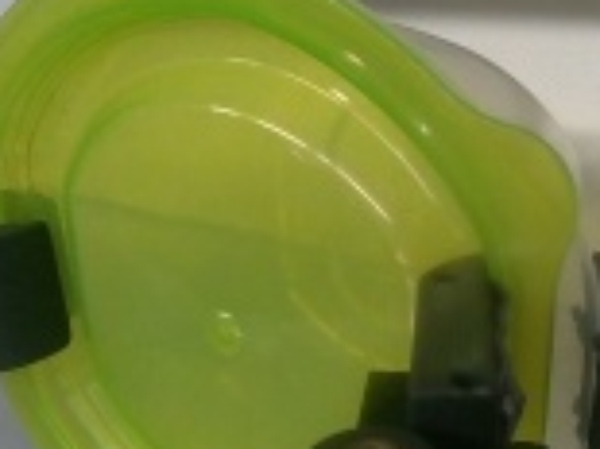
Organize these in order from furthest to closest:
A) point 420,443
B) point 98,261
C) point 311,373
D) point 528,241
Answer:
point 98,261, point 311,373, point 528,241, point 420,443

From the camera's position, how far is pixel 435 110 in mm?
94

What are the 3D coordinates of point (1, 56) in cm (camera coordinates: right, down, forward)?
(-4.2, -2.4, 13.4)

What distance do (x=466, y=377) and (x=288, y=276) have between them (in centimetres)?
5.0

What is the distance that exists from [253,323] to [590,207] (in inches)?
3.90

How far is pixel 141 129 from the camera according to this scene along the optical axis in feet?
0.434

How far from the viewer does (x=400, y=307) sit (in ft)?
0.363

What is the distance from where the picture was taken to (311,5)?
99 mm

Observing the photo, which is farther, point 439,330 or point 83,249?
point 83,249

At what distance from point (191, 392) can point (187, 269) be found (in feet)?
0.080

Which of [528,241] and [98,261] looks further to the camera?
[98,261]

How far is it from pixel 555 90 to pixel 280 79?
0.405ft

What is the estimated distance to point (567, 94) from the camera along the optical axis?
212 millimetres

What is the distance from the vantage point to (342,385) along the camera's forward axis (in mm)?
122

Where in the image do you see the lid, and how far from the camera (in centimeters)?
(222, 292), 13.2 centimeters

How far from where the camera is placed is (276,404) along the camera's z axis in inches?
5.29

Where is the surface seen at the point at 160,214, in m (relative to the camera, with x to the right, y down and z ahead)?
(-0.020, -0.001, 0.135)

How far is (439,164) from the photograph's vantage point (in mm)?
95
